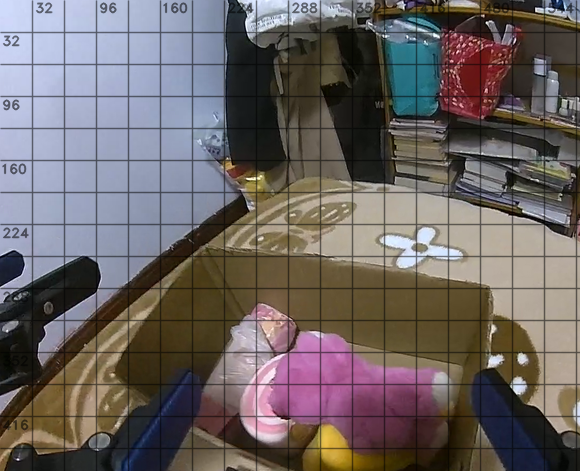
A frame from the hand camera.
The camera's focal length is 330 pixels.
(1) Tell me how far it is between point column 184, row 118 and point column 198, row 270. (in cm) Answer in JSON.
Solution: {"value_cm": 102.4}
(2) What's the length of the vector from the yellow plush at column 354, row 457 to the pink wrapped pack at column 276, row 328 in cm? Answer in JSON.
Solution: {"value_cm": 14.9}
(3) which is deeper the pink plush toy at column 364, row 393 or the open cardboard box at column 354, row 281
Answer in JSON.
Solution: {"value": "open cardboard box"}
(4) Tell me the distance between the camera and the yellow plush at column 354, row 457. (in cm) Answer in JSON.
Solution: {"value_cm": 16.9}
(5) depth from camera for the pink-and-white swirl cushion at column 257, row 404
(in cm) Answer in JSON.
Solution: {"value_cm": 22.2}
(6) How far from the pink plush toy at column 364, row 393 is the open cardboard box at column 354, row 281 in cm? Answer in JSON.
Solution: {"value_cm": 9.4}
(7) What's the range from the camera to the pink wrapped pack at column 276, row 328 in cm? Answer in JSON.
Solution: {"value_cm": 29.9}
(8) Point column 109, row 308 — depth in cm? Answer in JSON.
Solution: {"value_cm": 110.0}
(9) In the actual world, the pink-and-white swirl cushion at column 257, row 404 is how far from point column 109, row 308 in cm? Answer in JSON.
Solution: {"value_cm": 111.1}
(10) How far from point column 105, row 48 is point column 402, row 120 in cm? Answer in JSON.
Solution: {"value_cm": 103.5}
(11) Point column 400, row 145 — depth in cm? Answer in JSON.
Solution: {"value_cm": 105.3}
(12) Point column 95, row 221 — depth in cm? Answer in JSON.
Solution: {"value_cm": 101.6}
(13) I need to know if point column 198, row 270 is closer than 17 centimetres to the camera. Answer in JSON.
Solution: {"value": false}
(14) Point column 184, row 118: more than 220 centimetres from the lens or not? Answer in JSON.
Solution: {"value": false}
